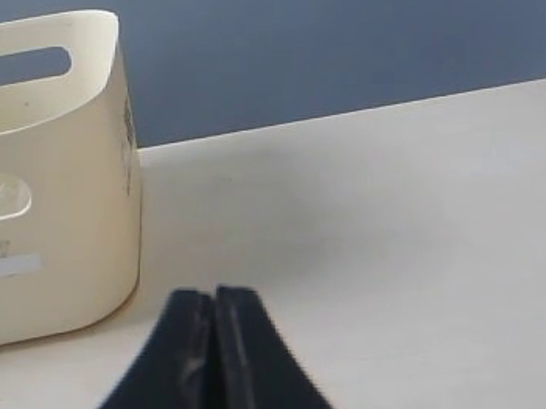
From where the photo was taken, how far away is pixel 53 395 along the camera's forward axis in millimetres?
426

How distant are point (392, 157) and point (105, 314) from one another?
269 millimetres

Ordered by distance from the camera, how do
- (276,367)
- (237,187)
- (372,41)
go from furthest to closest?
(372,41) > (237,187) > (276,367)

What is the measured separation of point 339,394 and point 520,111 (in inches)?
14.08

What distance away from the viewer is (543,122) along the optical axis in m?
0.638

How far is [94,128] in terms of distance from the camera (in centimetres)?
42.0

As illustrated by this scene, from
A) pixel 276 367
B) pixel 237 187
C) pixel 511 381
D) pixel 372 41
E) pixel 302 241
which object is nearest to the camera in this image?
pixel 276 367

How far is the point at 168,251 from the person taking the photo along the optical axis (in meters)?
0.538

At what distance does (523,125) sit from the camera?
0.638 metres

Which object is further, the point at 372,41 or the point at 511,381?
the point at 372,41

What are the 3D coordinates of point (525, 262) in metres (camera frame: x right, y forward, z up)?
(0.150, 0.480, -0.034)

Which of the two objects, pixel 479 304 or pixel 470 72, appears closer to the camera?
pixel 479 304

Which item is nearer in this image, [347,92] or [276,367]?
[276,367]

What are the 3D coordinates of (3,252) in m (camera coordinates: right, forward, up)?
(-0.151, 0.424, -0.027)

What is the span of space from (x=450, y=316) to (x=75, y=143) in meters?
0.229

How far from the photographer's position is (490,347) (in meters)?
0.419

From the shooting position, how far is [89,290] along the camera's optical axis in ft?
1.490

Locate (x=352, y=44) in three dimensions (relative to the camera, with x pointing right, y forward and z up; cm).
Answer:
(10.3, 98.6, 20.7)

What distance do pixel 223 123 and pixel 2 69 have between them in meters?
0.296

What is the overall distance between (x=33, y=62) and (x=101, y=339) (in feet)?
1.738

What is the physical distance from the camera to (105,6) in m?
0.935

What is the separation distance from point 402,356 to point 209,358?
339 mm

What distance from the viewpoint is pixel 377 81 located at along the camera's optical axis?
1.014m
